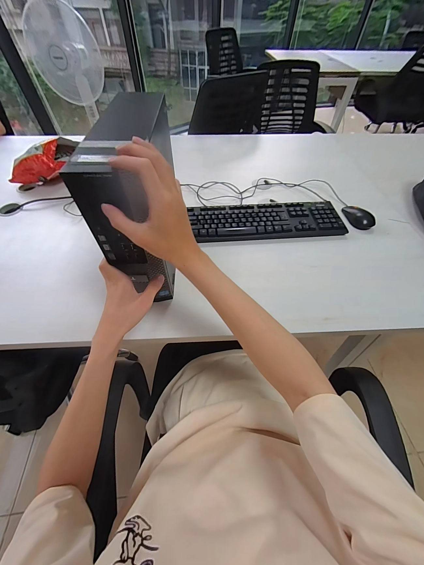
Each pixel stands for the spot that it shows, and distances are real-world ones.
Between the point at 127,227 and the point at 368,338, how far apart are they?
3.052 feet

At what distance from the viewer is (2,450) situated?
106.2 cm

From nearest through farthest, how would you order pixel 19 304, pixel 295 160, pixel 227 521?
pixel 227 521
pixel 19 304
pixel 295 160

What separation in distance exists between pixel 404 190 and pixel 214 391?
0.938 meters

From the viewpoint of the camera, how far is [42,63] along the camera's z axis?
1.375m

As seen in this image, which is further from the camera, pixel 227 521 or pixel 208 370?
pixel 208 370

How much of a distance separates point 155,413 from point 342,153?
1274mm

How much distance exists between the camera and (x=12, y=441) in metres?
1.084

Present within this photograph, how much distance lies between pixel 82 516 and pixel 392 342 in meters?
1.319

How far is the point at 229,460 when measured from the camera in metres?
0.346

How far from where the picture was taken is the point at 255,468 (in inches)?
13.22

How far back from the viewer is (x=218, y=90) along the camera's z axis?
100.8 cm

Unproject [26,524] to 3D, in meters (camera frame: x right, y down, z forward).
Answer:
(-0.223, 0.293, 0.270)

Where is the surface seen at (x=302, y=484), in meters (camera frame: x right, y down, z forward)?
(0.125, 0.277, 0.307)

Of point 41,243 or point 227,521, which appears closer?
point 227,521

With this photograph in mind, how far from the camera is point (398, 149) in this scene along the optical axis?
1070 millimetres

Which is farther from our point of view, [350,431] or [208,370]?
[208,370]

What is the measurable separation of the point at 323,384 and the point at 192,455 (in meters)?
0.227

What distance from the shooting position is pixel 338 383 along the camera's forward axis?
549 millimetres

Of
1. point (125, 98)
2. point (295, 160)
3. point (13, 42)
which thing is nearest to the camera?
point (125, 98)

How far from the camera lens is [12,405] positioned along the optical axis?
0.609m

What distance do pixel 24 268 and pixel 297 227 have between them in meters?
0.695

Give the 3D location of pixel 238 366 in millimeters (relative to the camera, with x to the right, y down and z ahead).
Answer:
(58, 184, 488)
